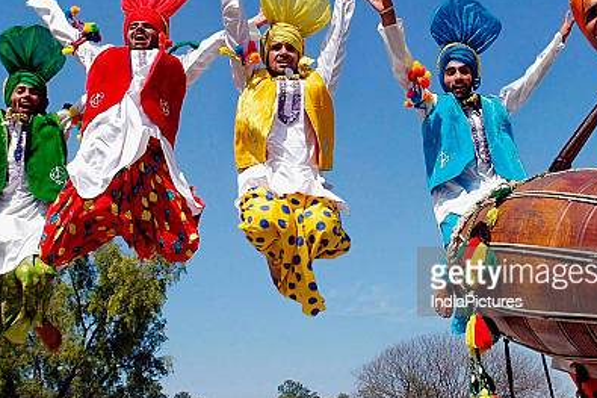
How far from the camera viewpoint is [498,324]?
342cm

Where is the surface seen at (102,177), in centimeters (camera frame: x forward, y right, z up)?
(570, -126, 14)

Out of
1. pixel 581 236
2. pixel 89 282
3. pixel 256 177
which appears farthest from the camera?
pixel 89 282

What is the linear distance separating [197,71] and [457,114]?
185 cm

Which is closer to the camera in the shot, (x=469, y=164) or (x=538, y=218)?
(x=538, y=218)

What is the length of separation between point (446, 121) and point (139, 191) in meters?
2.14

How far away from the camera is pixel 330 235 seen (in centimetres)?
573

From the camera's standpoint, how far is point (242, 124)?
19.5 feet

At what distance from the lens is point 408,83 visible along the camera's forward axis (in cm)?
610

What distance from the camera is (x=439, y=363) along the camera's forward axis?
1005 inches

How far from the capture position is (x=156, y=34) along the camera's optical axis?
614 centimetres

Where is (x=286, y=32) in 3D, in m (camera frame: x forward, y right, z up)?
(6.22, -0.09, 1.18)

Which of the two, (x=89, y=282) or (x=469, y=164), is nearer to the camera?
(x=469, y=164)

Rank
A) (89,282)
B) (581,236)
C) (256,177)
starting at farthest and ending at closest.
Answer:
(89,282)
(256,177)
(581,236)

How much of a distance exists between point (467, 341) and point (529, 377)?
2062 cm

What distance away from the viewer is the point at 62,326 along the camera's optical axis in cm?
2263

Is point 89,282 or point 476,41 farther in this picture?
point 89,282

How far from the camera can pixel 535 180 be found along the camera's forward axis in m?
3.42

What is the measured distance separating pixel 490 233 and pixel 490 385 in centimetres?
58

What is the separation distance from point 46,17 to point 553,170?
426cm

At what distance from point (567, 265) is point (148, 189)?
138 inches

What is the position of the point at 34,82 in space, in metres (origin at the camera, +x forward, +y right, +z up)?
(6.47, -1.93, 0.85)

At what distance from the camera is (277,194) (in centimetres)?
576
